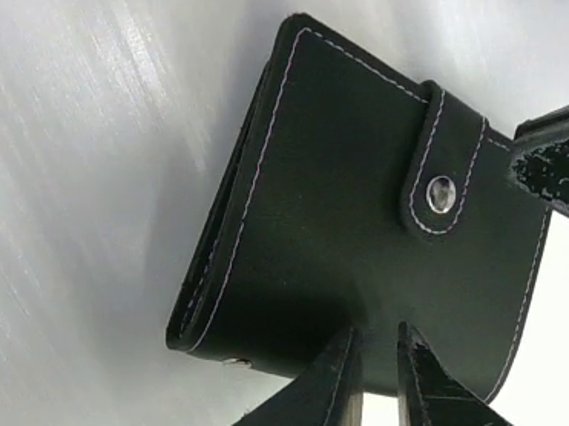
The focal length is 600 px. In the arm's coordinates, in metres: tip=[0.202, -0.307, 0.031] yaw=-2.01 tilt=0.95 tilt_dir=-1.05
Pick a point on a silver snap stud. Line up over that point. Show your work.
Silver snap stud: at (439, 195)
Going straight down, the gripper lands at: (334, 326)
Error right in the image ≈ 0.021 m
Error up in the image ≈ 0.036 m
Image right, in the arm's axes = (cos(yaw), sin(yaw)) = (cos(-2.01), sin(-2.01)) = (-0.425, -0.905)
Image up, in the arm's axes = (-sin(yaw), cos(yaw)) = (0.905, -0.425)
Move = error right · image right + error up · image up = 0.021 · (-0.425, -0.905) + 0.036 · (0.905, -0.425) = (0.024, -0.034) m
Target = tip + move = (0.202, -0.307) + (0.024, -0.034) = (0.226, -0.341) m
Length of the move = √(0.024² + (-0.034)²) = 0.042 m
Lined up before the move (within 0.02 m)? 0.042 ≥ 0.02, so no
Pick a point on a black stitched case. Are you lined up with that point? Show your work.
Black stitched case: at (324, 239)
Going straight down, the gripper lands at: (334, 326)
Error right in the image ≈ -0.012 m
Error up in the image ≈ 0.026 m
Image right, in the arm's axes = (cos(yaw), sin(yaw)) = (cos(-2.01), sin(-2.01)) = (-0.425, -0.905)
Image up, in the arm's axes = (-sin(yaw), cos(yaw)) = (0.905, -0.425)
Move = error right · image right + error up · image up = -0.012 · (-0.425, -0.905) + 0.026 · (0.905, -0.425) = (0.029, 0.000) m
Target = tip + move = (0.202, -0.307) + (0.029, 0.000) = (0.231, -0.307) m
Length of the move = √(0.029² + 0.000²) = 0.029 m
Lined up (within 0.02 m)? 0.029 ≥ 0.02, so no
